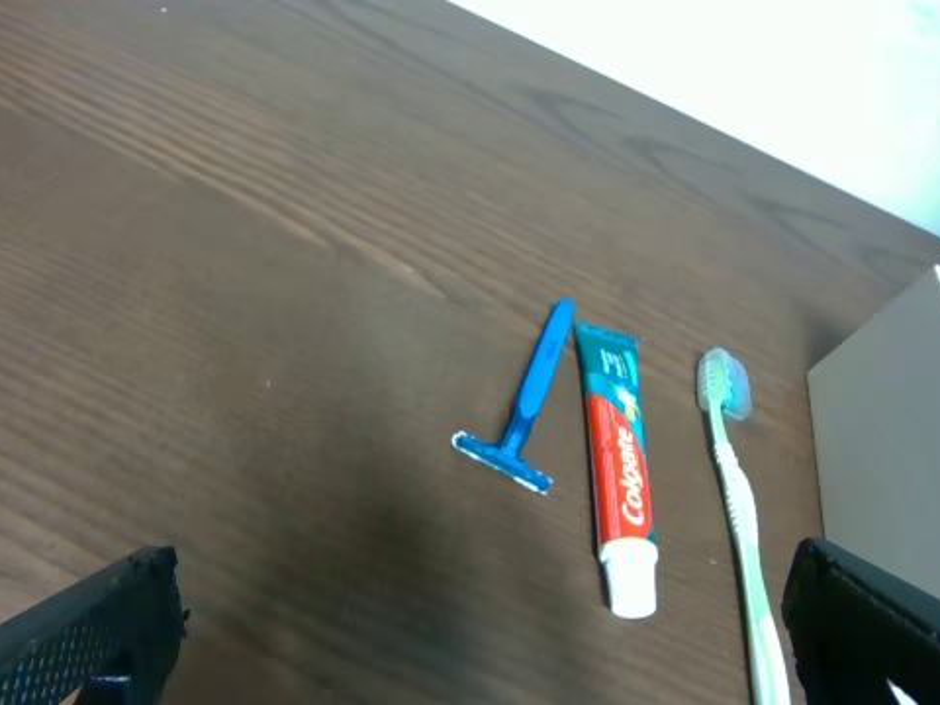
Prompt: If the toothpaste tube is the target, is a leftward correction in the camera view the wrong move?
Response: yes

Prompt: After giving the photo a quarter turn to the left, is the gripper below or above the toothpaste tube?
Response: below

